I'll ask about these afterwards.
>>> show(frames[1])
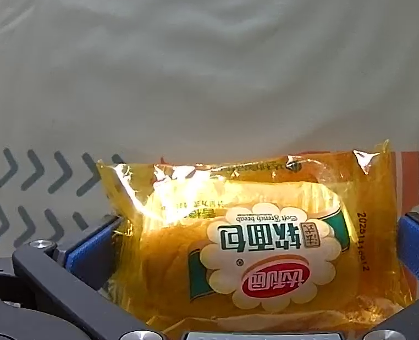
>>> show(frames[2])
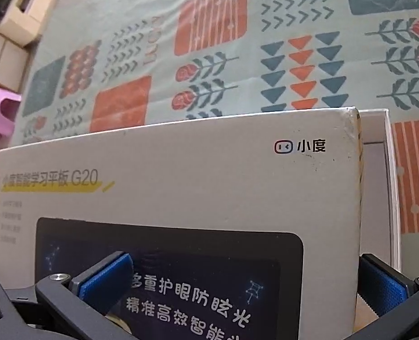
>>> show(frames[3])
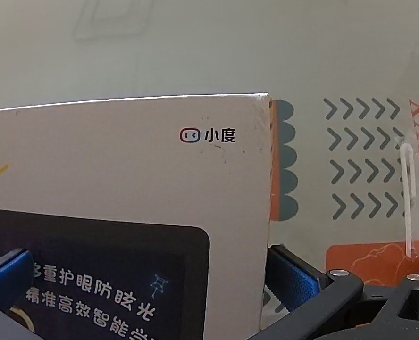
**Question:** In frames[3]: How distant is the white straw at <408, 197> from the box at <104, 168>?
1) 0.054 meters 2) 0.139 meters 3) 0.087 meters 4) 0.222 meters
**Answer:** 4

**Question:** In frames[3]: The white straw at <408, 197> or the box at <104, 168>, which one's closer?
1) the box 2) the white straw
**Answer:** 1

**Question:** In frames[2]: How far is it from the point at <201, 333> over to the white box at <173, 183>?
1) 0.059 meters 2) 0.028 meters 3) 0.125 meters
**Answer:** 1

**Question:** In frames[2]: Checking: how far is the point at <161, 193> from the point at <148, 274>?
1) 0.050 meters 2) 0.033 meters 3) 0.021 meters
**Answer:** 2

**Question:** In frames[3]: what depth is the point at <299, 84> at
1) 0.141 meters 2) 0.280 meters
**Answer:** 2

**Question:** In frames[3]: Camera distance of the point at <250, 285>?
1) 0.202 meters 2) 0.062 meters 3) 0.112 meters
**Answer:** 3

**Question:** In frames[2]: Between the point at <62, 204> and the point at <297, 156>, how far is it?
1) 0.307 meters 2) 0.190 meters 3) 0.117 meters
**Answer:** 3

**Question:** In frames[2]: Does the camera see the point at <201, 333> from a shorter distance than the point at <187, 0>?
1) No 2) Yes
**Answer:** 2

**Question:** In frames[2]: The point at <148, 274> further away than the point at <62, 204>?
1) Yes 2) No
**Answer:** 2

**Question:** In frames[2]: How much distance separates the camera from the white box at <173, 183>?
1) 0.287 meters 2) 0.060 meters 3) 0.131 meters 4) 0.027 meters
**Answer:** 3

